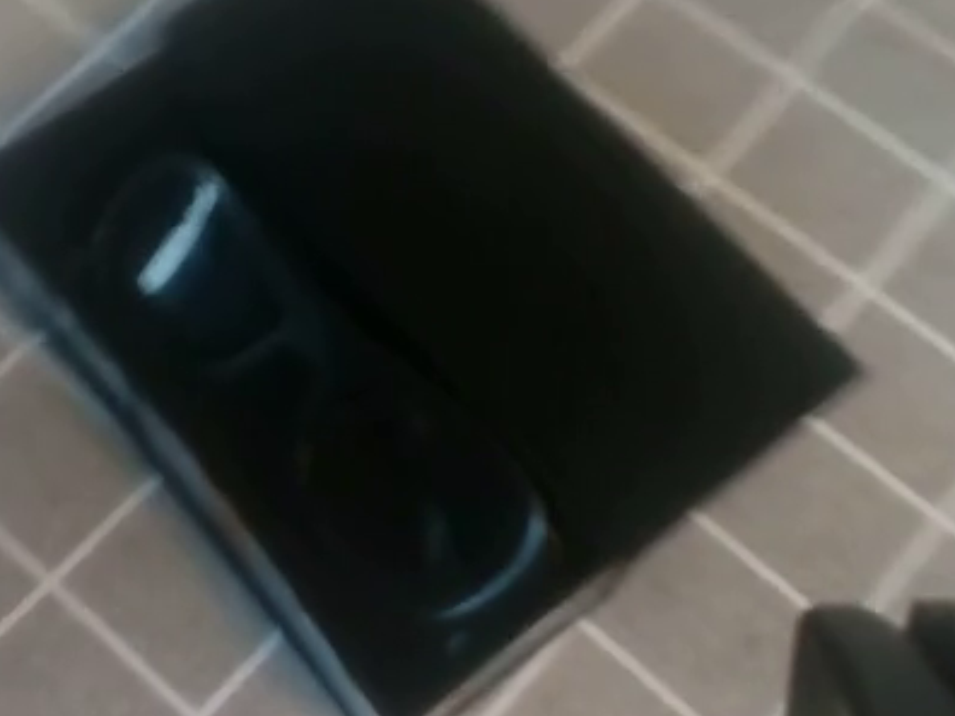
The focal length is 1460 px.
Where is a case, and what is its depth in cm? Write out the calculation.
Location: (563, 239)
Endpoints: (165, 479), (609, 123)
Apparent span = √((609 - 165)² + (479 - 123)²) = 569 px
Real span ≈ 13.3 cm
Distance from the camera = focal length · real span / apparent span = 1460 · 13.3 / 569 = 34.1 cm
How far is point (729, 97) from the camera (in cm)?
39.1
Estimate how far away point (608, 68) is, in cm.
39.4
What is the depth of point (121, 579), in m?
0.34
